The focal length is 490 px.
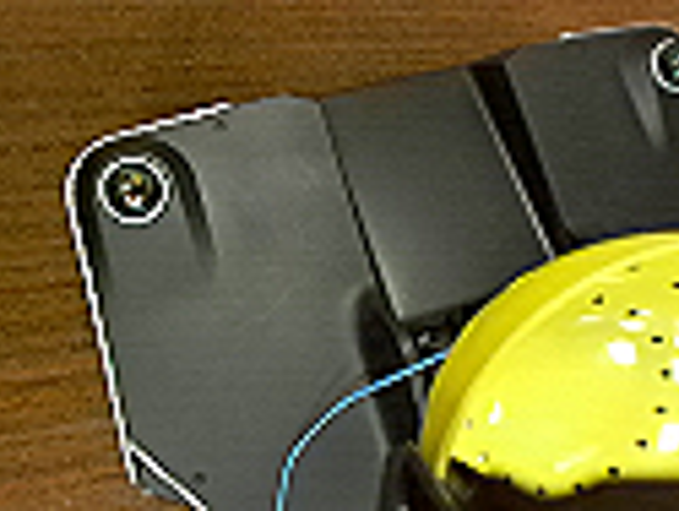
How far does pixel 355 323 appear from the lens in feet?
1.36

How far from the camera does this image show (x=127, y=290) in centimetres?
39.9

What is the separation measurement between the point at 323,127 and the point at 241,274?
15.3 cm

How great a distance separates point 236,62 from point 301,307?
0.41 metres

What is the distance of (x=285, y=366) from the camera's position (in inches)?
15.82

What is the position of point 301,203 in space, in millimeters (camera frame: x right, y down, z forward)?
(-33, -45, 432)

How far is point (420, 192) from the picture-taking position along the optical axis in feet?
1.62

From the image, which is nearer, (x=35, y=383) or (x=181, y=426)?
(x=181, y=426)

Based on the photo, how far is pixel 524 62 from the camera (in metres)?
0.50

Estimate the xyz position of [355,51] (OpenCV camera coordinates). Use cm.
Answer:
(2.2, -27.1, 65.6)

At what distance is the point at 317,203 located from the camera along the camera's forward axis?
43.3 centimetres

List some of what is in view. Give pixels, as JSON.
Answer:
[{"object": "yellow plastic bowl", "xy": [632, 361]}]

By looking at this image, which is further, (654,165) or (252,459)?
(654,165)

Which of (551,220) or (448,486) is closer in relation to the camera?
(448,486)

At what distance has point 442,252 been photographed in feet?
1.58

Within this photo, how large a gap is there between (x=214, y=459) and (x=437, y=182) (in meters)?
0.33

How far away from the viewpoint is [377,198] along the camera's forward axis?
0.49 meters

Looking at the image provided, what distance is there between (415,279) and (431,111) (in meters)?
0.18
